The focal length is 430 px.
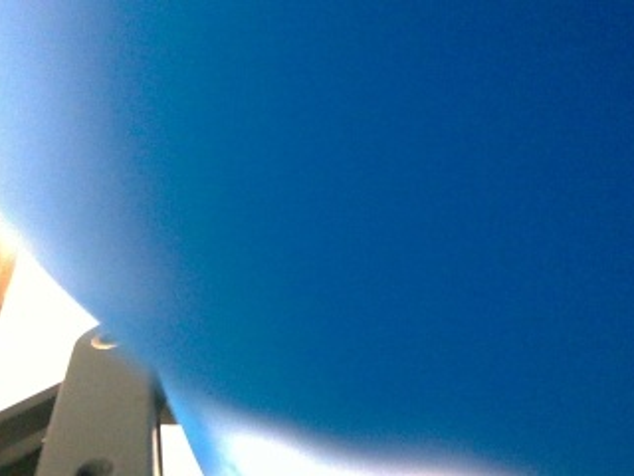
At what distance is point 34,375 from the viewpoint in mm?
160

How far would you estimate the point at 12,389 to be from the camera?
15.7cm

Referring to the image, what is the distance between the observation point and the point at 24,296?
18.3 centimetres

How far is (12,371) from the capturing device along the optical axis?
6.34 inches

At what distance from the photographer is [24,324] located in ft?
0.57

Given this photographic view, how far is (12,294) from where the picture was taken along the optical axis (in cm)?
18.3

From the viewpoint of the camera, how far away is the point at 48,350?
0.17 meters
